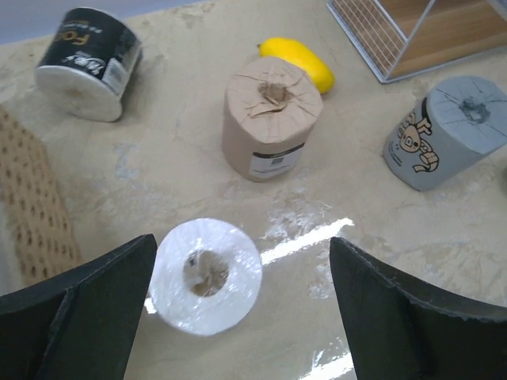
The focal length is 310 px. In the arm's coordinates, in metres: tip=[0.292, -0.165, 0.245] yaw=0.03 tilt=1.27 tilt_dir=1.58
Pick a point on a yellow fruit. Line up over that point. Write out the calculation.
Yellow fruit: pixel (287, 49)
Where the gripper would land: (240, 283)
Error right in the image ≈ 0.062 m
Error up in the image ≈ 0.327 m
Image right, in the arm's axes = (cos(yaw), sin(yaw)) = (cos(0.03), sin(0.03)) = (1.000, 0.030)
Image up, in the arm's axes = (-sin(yaw), cos(yaw)) = (-0.030, 1.000)
Move = error right × image right + error up × image up = 0.062 × (1.000, 0.030) + 0.327 × (-0.030, 1.000) = (0.052, 0.329) m
New position = tip + move = (0.292, -0.165) + (0.052, 0.329) = (0.344, 0.164) m
Length of the move = √(0.052² + 0.329²) = 0.333 m
Lined up before moving (within 0.02 m)? 0.333 ≥ 0.02, so no
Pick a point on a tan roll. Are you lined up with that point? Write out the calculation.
Tan roll: pixel (273, 100)
Where the gripper would land: (240, 283)
Error right in the image ≈ 0.033 m
Error up in the image ≈ 0.189 m
Image right, in the arm's axes = (cos(yaw), sin(yaw)) = (cos(0.03), sin(0.03)) = (1.000, 0.030)
Image up, in the arm's axes = (-sin(yaw), cos(yaw)) = (-0.030, 1.000)
Move = error right × image right + error up × image up = 0.033 × (1.000, 0.030) + 0.189 × (-0.030, 1.000) = (0.027, 0.190) m
New position = tip + move = (0.292, -0.165) + (0.027, 0.190) = (0.319, 0.025) m
Length of the move = √(0.027² + 0.190²) = 0.192 m
Lined up (within 0.02 m)? 0.192 ≥ 0.02, so no
